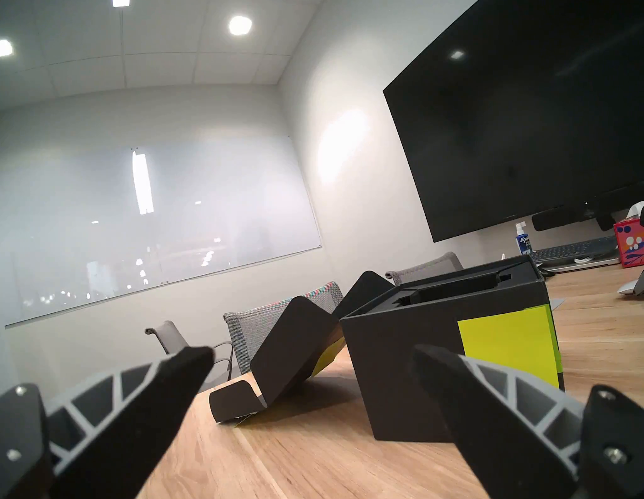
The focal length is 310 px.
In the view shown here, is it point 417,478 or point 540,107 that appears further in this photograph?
point 540,107

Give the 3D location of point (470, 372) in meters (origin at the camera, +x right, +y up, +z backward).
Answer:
(0.041, -0.033, -0.079)

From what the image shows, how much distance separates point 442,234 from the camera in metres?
1.65

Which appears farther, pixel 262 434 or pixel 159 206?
pixel 159 206

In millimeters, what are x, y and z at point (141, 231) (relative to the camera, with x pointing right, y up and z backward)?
(-1457, 156, -2360)

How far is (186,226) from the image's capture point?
2.52 m

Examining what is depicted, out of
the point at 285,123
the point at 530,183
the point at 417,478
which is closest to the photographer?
the point at 417,478

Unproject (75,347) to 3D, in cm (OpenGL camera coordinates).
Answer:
(-183.6, -71.3, -198.1)

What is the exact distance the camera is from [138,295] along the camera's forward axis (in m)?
2.26

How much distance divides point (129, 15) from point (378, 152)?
2.01 metres

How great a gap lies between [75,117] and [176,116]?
0.88 meters

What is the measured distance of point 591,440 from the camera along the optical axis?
0.04 m

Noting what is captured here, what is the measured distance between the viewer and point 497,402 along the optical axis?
0.07 meters

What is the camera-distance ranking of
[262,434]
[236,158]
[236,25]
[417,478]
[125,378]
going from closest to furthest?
[125,378]
[417,478]
[262,434]
[236,25]
[236,158]

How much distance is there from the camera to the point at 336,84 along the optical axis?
2350mm

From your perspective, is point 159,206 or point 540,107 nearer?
point 540,107

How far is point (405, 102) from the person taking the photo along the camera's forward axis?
5.472 feet

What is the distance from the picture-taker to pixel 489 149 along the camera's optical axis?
4.359 ft

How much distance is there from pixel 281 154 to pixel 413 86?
171.5 centimetres

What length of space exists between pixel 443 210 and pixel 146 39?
2.47 meters

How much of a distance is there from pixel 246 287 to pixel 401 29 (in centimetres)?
219.0

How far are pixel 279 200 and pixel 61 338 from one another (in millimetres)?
2145

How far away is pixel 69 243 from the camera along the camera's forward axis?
6.896 ft
